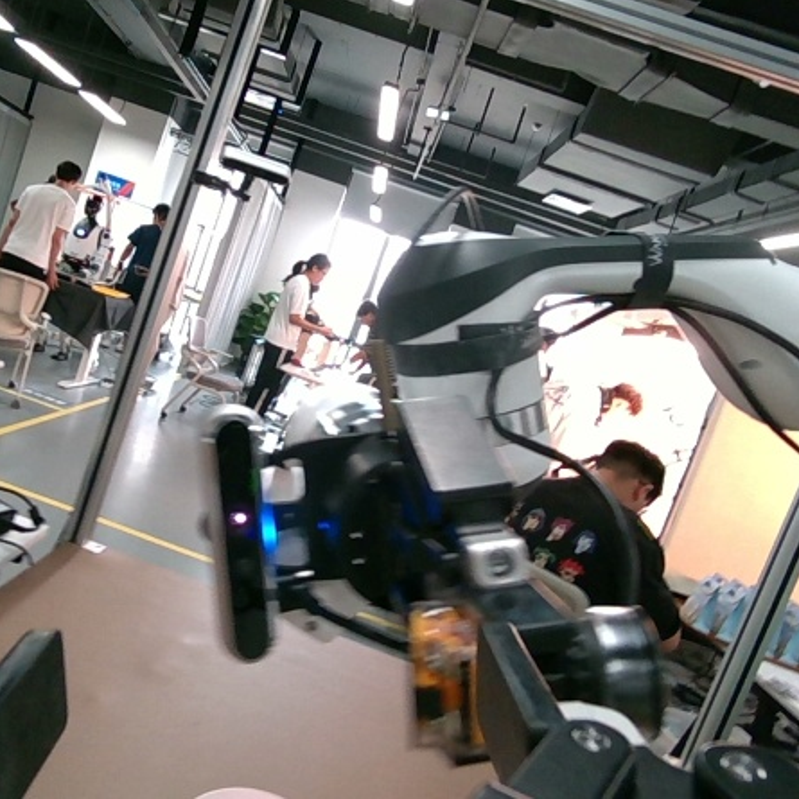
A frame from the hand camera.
With respect to the fingers, the switch seen at (444,640) is located on the right.
In the eye-in-hand camera, the up/down gap between the gripper's aim and the switch seen at (444,640) is 5 cm down.
